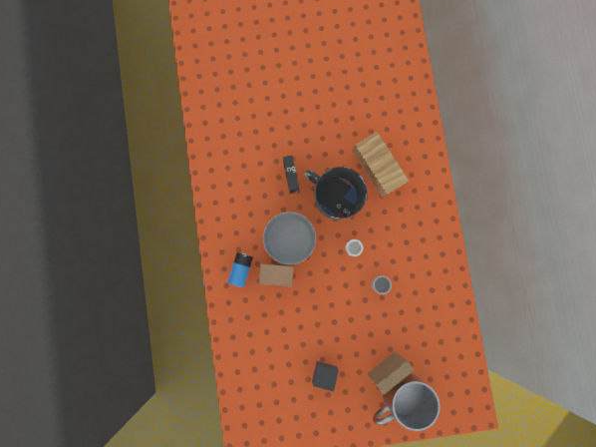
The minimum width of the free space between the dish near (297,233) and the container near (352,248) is 6.2 centimeters.
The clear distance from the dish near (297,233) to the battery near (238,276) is 3.0 centimeters.
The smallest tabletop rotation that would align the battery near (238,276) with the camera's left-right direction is 74 deg.
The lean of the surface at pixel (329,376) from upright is 90 deg.
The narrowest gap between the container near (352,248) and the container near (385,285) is 5.2 centimeters.
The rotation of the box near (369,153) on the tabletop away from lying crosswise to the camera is 58 deg.
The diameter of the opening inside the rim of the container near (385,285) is 3.0 centimeters.
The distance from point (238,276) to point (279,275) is 10.1 centimeters.
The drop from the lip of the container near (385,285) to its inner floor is 2.8 centimeters.
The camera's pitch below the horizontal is 85 deg.
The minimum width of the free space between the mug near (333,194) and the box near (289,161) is 1.6 centimeters.
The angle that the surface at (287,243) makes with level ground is 0 deg.
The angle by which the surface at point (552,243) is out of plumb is 0 deg.
